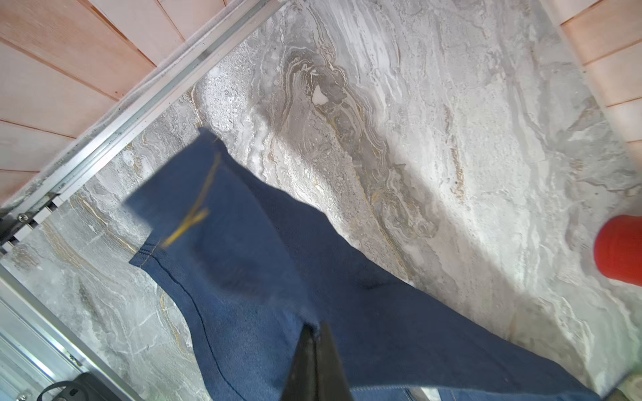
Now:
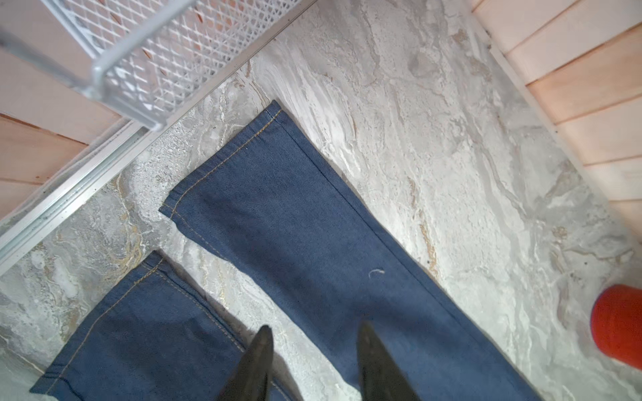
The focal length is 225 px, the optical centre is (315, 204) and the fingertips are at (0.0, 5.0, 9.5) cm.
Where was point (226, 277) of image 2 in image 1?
[282, 184]
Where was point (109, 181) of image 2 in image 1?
[184, 93]
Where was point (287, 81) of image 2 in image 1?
[341, 7]
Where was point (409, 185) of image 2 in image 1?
[445, 112]
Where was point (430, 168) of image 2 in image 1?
[465, 97]
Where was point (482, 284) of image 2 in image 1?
[502, 205]
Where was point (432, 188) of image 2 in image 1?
[465, 116]
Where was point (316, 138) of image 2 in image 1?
[364, 63]
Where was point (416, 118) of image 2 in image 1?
[455, 48]
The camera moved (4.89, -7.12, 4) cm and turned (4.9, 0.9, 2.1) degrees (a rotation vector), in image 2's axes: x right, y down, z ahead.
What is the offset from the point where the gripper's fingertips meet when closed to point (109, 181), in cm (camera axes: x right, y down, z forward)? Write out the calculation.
In image 1: (184, 93)
Lens distortion: small
With the camera's turn undone = (184, 93) rotated by (-4.9, -0.9, -2.1) degrees = (181, 120)
Parallax in x = 181 - 109 = 72 px
Pixels from centre = 181 - 315 = -134 px
Depth = (focal length × move right - pixels from centre × move ahead) / parallax = (225 × 4.89 - (-134) × 4) / 72 = (1100.25 - (-536)) / 72 = 1636.25 / 72 = 22.7 cm
Right of the camera = (x - centre x) × depth / focal length = (109 - 315) × 22.7 / 225 = -20.8 cm
Down from the camera = (y - centre y) × depth / focal length = (181 - 204) × 22.7 / 225 = -2.3 cm
From the fingertips = (right, down, depth) - fingertips = (-20.8, -2.3, 22.7) - (0.0, 5.0, 9.5) = (-20.8, -7.3, 13.2) cm
Is that point where the fingertips would close? no
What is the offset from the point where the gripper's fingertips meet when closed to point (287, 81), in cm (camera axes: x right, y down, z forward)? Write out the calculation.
In image 1: (341, 7)
Lens distortion: small, but non-square pixels can throw off triangulation
Depth ≈ 24.6 cm
Right of the camera ≈ -3.0 cm
Down from the camera ≈ -12.7 cm
From the fingertips = (right, down, depth) - fingertips = (-3.0, -12.7, 24.6) - (0.0, 5.0, 9.5) = (-3.0, -17.7, 15.1) cm
Is that point where the fingertips would close? no
